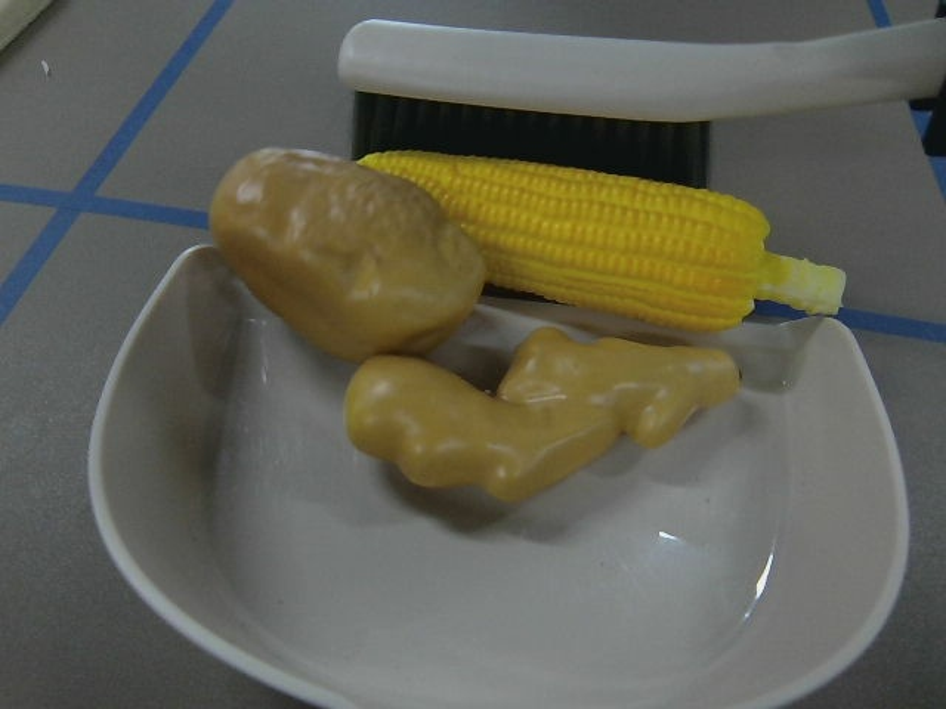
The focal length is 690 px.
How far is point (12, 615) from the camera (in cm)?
19.8
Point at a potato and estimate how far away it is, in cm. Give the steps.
Pixel: (342, 251)
Edge pixels: (240, 160), (445, 333)
Size in the image = sqrt((445 - 240)^2 + (333 - 160)^2) = 268 px
True size ≈ 8.3 cm
Depth = focal length * true size / size in the image = 690 * 8.3 / 268 = 21.4 cm
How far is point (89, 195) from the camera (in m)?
0.300
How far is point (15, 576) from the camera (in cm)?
20.4
